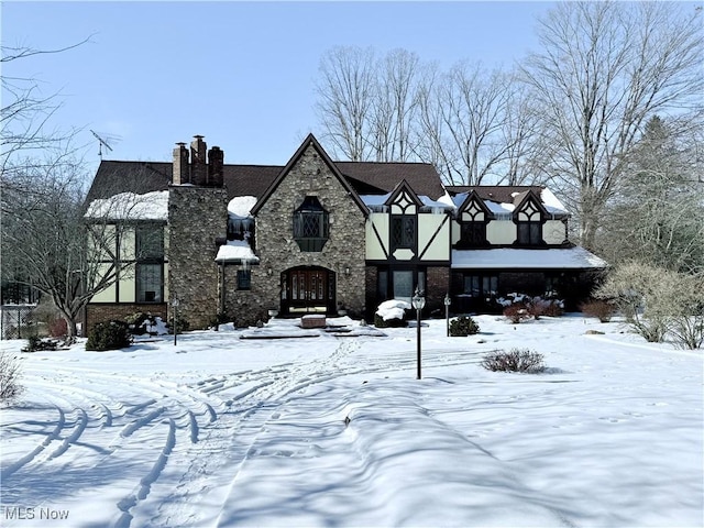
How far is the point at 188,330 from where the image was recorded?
2511 centimetres

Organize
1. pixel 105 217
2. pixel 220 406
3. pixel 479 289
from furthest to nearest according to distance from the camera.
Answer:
pixel 479 289
pixel 105 217
pixel 220 406

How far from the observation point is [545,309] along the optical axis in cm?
2602

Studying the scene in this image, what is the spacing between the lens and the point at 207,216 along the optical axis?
26.8 metres

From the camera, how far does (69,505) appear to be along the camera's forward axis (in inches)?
196

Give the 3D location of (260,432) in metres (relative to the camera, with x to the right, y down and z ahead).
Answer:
(-1.26, 2.32, 7.74)

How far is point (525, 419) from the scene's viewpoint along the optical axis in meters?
7.24

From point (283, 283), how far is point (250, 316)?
87.8 inches

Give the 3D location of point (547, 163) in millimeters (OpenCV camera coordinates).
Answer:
(13118, -6762, 37906)

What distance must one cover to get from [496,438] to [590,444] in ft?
3.40

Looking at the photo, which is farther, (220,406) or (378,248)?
(378,248)

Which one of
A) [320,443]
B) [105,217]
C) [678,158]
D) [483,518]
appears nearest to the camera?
[483,518]

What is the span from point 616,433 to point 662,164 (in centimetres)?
1446

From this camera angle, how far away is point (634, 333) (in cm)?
1891

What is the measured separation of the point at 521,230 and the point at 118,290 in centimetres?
2097

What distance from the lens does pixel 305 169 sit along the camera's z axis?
26703mm

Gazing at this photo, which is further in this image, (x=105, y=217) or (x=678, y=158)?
(x=105, y=217)

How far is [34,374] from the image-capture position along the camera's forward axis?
13.9 meters

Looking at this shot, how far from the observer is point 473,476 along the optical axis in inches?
191

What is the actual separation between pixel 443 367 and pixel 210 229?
1665 centimetres

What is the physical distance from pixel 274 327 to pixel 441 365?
1096 centimetres

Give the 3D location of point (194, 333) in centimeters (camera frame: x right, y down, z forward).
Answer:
(-640, 283, 2289)

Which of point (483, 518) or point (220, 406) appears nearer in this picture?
point (483, 518)
